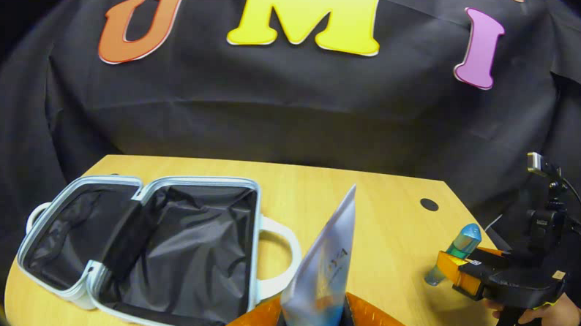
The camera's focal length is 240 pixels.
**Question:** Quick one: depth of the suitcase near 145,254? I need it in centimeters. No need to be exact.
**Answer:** 31cm

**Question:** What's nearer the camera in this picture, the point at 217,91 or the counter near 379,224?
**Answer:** the counter near 379,224

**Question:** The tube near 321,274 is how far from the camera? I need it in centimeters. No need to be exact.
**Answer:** 9cm

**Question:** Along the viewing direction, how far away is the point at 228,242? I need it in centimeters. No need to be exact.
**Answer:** 35cm

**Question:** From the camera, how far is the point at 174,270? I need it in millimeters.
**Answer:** 294mm

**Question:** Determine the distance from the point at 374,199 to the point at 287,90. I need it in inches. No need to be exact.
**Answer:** 14in

